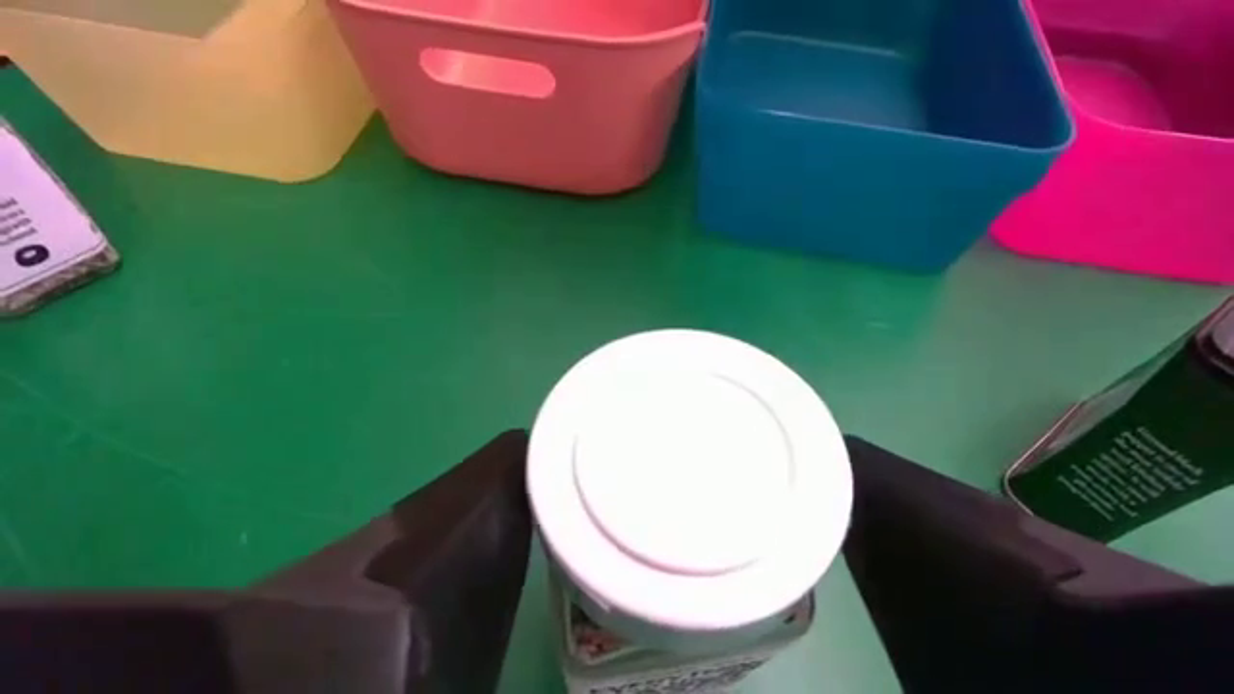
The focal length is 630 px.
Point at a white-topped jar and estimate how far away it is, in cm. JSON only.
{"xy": [691, 473], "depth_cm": 8.5}
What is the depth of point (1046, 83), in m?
0.220
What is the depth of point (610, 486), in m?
0.084
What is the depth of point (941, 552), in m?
0.075
